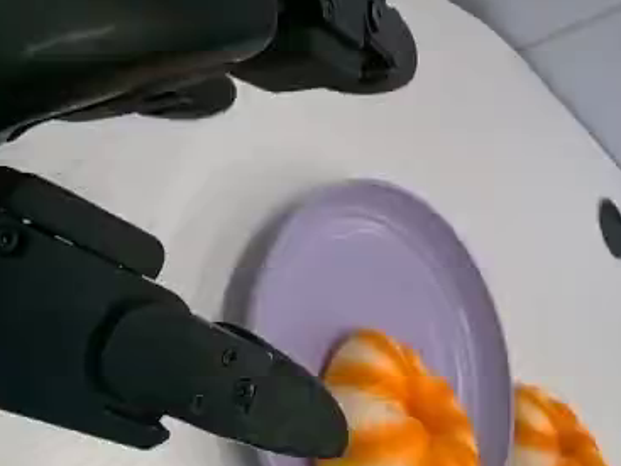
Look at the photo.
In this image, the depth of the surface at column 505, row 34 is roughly 59.1 cm.
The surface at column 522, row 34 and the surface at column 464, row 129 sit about 16.4 cm from each other.
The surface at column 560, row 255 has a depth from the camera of 55.1 cm.
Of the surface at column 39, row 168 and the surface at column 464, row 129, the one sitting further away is the surface at column 464, row 129.
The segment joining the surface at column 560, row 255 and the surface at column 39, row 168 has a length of 42.9 cm.
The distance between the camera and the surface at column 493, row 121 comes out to 51.8 cm.
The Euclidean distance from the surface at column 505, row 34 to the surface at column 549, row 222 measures 17.4 cm.
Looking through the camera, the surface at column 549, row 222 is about 54.9 cm away.
